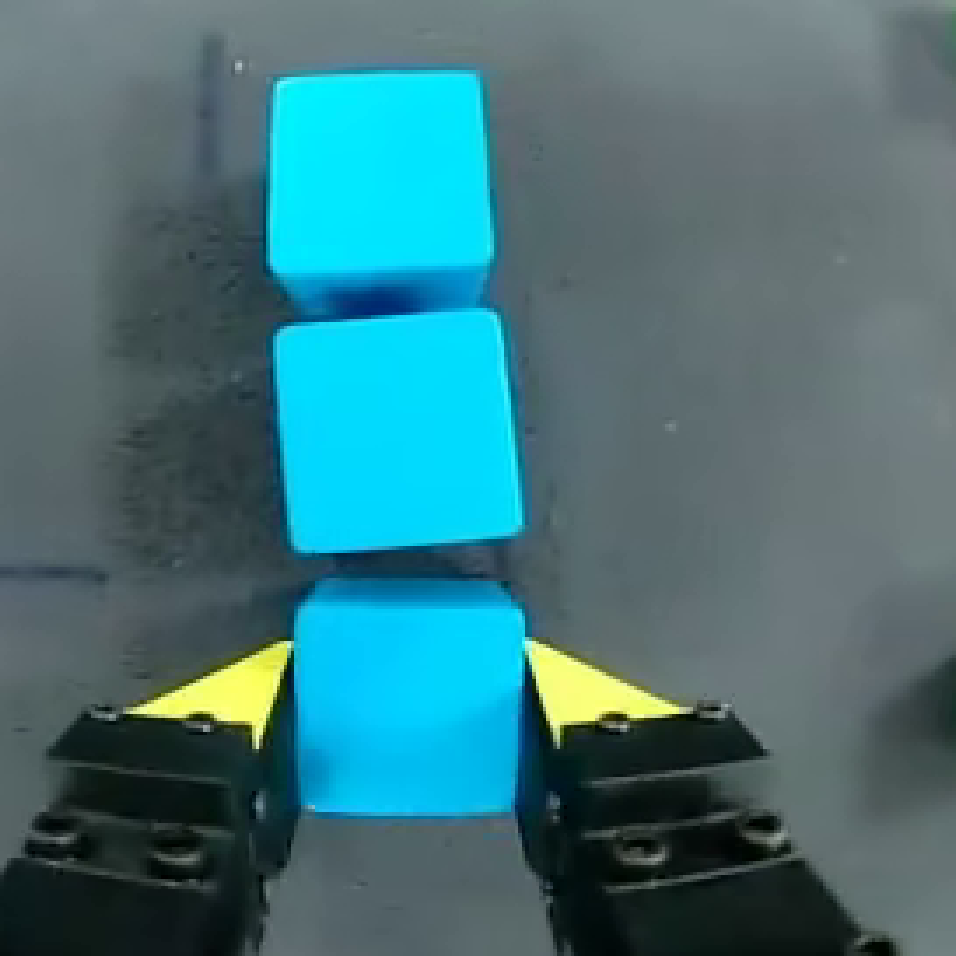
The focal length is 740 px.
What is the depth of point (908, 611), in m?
0.117
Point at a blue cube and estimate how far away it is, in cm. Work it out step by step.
Position in the image: (383, 208)
Edge pixels: (271, 192), (488, 192)
Size in the image = 488 - 271 = 217 px
Real size ≈ 2.9 cm
Distance from the camera = focal length × real size / size in the image = 740 × 2.9 / 217 = 9.9 cm
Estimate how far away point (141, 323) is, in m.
0.125
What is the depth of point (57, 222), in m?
0.127
